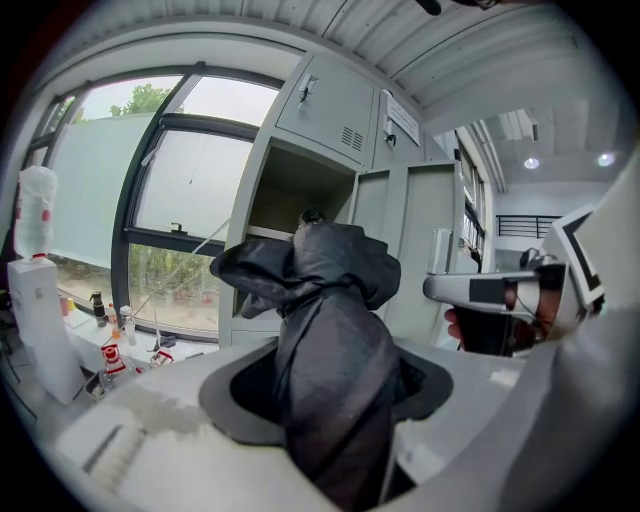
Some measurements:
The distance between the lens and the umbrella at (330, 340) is 7.2 centimeters.
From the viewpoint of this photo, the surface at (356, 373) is 6.4 centimeters away.
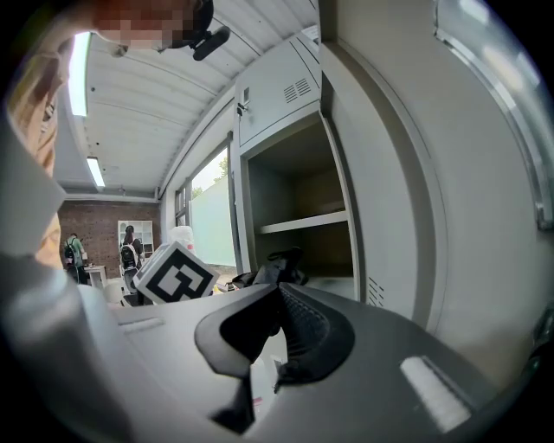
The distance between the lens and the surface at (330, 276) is 43.7 centimeters.
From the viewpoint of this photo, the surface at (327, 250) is 58.9 centimeters away.
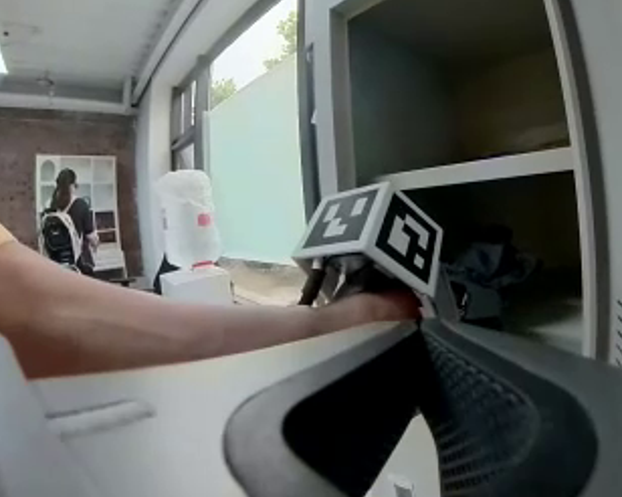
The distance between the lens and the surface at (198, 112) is 273.4 centimeters.
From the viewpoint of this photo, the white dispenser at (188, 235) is 150.1 centimeters away.
